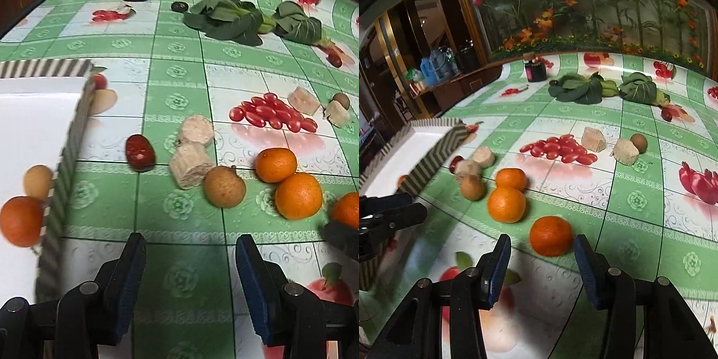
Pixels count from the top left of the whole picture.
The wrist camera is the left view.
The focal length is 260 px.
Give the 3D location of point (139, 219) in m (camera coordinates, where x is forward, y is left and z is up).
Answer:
(0.163, 0.026, -0.026)

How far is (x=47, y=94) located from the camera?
20.9cm

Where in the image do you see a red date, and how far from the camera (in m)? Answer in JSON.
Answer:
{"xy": [140, 152], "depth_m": 0.171}

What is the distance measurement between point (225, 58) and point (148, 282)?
25.6 centimetres

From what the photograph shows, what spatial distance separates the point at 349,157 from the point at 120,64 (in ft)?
0.853

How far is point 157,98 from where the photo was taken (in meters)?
0.225

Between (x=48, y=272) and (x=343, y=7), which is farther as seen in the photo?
(x=343, y=7)

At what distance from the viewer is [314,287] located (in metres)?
0.146

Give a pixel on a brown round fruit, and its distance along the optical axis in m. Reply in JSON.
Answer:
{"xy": [225, 186], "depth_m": 0.157}

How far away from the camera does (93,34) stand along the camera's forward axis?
11.23 inches

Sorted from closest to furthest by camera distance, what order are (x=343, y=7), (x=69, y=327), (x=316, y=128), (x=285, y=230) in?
(x=69, y=327)
(x=285, y=230)
(x=316, y=128)
(x=343, y=7)

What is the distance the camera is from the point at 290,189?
0.516 ft

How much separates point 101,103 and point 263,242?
17.8 centimetres

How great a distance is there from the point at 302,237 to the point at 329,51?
374mm

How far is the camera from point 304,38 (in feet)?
1.099

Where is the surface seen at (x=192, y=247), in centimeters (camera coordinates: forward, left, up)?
(15.7, -0.8, -4.3)

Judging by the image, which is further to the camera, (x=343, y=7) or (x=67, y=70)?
(x=343, y=7)

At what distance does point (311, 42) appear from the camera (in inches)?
13.37

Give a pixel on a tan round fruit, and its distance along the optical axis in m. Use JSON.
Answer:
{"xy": [37, 182], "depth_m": 0.144}

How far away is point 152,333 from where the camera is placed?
4.94 inches
